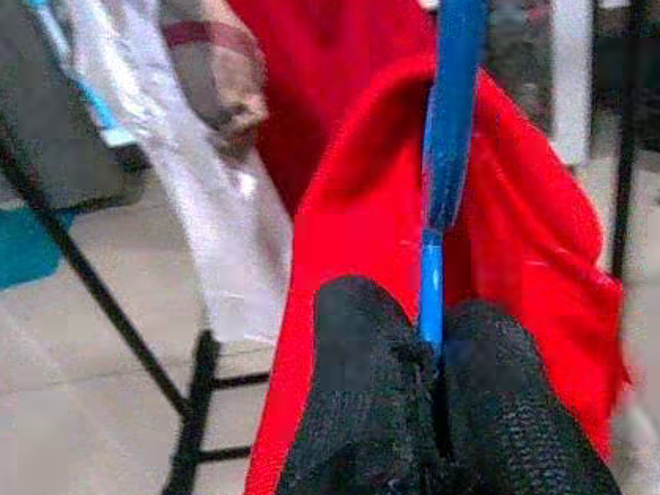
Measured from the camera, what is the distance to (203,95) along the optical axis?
0.49m

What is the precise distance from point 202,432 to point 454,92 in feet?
3.23

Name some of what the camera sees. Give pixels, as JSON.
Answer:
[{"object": "blue hanger", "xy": [459, 29]}]

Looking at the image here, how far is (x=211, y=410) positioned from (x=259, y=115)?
2.077 ft

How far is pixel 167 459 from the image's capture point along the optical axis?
3.214 ft

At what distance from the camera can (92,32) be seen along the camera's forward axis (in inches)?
20.74

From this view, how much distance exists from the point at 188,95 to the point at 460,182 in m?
0.45

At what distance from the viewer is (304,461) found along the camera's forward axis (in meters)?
0.06

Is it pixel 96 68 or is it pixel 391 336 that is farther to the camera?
pixel 96 68

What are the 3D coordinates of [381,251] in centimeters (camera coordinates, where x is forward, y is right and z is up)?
(13.8, 1.1, -0.1)

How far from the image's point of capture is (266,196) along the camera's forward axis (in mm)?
605

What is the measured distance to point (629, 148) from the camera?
719mm

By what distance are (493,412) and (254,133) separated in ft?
1.64

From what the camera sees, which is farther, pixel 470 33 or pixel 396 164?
pixel 396 164

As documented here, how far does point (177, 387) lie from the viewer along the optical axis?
42.28 inches

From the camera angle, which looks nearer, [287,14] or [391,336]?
[391,336]

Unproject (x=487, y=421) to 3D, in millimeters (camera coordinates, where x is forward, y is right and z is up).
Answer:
(65, 16, -18)

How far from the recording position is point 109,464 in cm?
99.8
